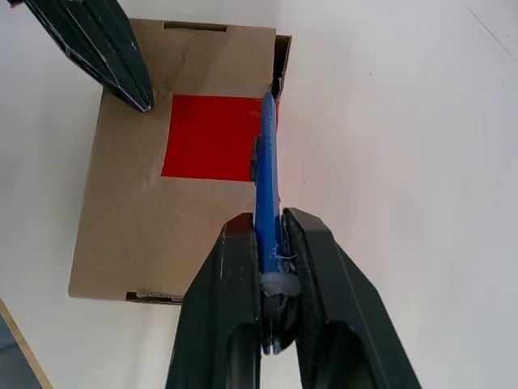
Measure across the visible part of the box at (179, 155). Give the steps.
Physical span ≈ 13.4 cm
Edge pixels: (153, 301), (204, 24)
Span in the image = sqrt((204 - 153)^2 + (301 - 24)^2) = 282 px
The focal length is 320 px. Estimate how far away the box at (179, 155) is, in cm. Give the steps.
Distance from the camera = focal length * physical span / span in the image = 320 * 13.4 / 282 = 15.2 cm
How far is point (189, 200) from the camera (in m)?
0.141
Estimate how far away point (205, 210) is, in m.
0.140
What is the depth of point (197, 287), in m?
0.065
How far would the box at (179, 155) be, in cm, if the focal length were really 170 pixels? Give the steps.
Distance from the camera = focal length * physical span / span in the image = 170 * 13.4 / 282 = 8.1 cm
